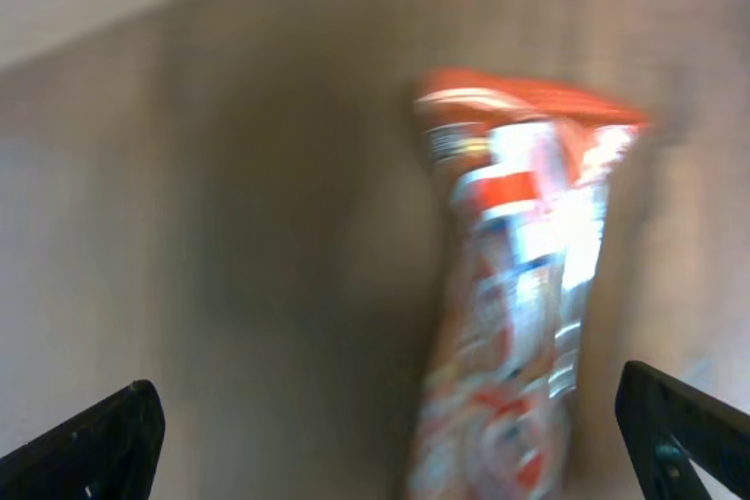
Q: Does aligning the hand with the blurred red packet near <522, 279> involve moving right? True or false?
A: True.
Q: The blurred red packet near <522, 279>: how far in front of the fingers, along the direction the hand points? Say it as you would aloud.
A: Forty-three millimetres.
